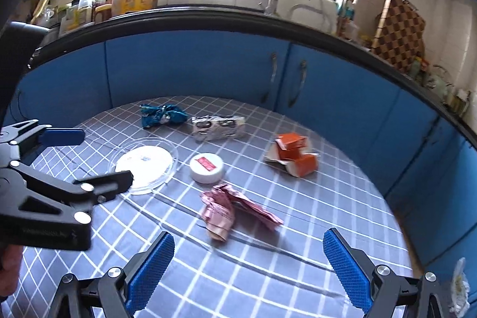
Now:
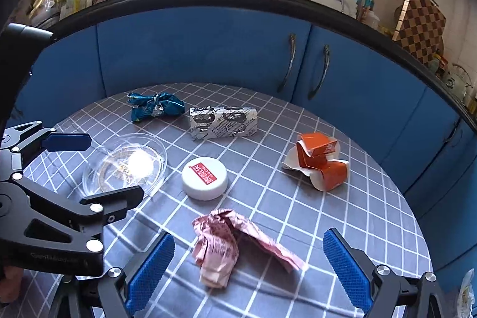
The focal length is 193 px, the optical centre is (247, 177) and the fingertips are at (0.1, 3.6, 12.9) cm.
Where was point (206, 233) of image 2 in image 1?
[211, 201]
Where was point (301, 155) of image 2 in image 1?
[278, 150]
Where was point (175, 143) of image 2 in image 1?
[181, 144]
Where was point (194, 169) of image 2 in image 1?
[199, 161]
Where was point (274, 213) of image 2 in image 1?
[259, 192]
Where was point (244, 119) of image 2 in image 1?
[235, 125]
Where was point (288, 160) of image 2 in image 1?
[269, 154]
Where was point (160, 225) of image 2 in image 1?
[174, 201]
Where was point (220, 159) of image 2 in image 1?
[218, 154]
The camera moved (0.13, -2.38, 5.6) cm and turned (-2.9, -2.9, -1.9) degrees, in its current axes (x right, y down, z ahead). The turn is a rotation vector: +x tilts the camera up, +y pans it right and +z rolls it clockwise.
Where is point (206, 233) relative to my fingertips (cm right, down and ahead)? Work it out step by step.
Same point in image 1: (211, 201)
Lens distortion: small
Corrected for the turn = (211, 201) rotated by (2.9, 2.9, 1.9) degrees = (221, 190)
Disparity in y = 190 − 233 = -43 px
Pixels from centre = 190 − 177 = 13 px
Depth = (focal length × move down − pixels from centre × move ahead) / disparity = (193 × (-2.38) − 13 × 5.6) / (-43) = (-459.34 − 72.8) / (-43) = -532.14 / (-43) = 12.4 cm
Right of the camera ≈ -2.8 cm
Down from the camera ≈ 3.8 cm
Offset = (right, down, depth) − fingertips = (-2.8, 3.8, 12.4) − (0.1, 3.6, 12.9) = (-2.9, 0.2, -0.5) cm
Between the fingers? maybe
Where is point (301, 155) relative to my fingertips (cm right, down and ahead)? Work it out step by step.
Same point in image 1: (278, 150)
Lens distortion: small
Corrected for the turn = (278, 150) rotated by (2.9, 2.9, 1.9) degrees = (289, 141)
Disparity in y = 141 − 155 = -14 px
Pixels from centre = 141 − 177 = -36 px
Depth = (focal length × move down − pixels from centre × move ahead) / disparity = (193 × (-2.38) − (-36) × 5.6) / (-14) = (-459.34 − (-201.6)) / (-14) = -257.74 / (-14) = 18.4 cm
Right of the camera ≈ 5.3 cm
Down from the camera ≈ -2.1 cm
Offset = (right, down, depth) − fingertips = (5.3, -2.1, 18.4) − (0.1, 3.6, 12.9) = (5.2, -5.7, 5.5) cm
Between the fingers? no
